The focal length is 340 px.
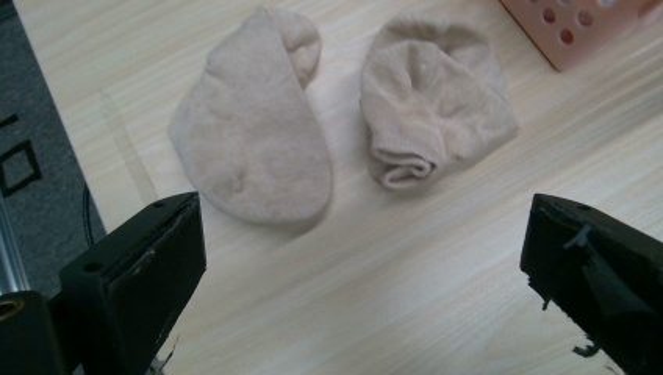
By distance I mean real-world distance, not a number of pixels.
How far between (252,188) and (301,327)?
0.08 meters

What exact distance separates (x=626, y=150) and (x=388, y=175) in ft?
0.45

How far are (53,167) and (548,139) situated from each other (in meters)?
1.09

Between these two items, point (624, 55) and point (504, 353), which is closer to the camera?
point (504, 353)

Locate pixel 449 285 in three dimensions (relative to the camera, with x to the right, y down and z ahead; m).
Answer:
(0.064, 0.053, 0.184)

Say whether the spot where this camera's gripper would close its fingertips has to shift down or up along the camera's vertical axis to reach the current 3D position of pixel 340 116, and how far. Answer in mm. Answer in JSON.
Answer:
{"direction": "up", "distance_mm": 51}

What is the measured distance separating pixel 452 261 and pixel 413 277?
0.02 meters

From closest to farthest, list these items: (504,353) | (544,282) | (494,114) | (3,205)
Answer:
1. (544,282)
2. (504,353)
3. (494,114)
4. (3,205)

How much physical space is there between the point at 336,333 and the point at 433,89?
15.1 centimetres

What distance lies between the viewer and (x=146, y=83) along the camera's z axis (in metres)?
0.22

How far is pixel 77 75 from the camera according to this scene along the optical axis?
0.22 m

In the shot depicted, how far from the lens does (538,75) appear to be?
202mm

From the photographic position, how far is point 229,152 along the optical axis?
7.94 inches

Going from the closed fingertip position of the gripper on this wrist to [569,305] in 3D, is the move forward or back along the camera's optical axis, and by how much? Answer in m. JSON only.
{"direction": "back", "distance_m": 0.037}

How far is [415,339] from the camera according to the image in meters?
0.18

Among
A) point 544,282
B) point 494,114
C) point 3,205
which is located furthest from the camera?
point 3,205

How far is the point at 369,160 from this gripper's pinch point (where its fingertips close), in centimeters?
9.0

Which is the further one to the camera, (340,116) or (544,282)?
(340,116)

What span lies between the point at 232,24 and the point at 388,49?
0.342 ft

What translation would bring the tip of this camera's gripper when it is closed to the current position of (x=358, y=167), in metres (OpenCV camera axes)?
(0.006, -0.019, 0.086)

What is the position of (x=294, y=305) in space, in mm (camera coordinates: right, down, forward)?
(-20, 65, 187)

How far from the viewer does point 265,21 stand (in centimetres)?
20.5

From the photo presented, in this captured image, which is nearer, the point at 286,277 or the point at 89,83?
the point at 286,277

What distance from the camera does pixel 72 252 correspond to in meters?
0.84

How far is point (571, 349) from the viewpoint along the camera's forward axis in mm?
175

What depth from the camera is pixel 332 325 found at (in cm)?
18.4

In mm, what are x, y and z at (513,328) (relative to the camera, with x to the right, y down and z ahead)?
(96, 75, 179)
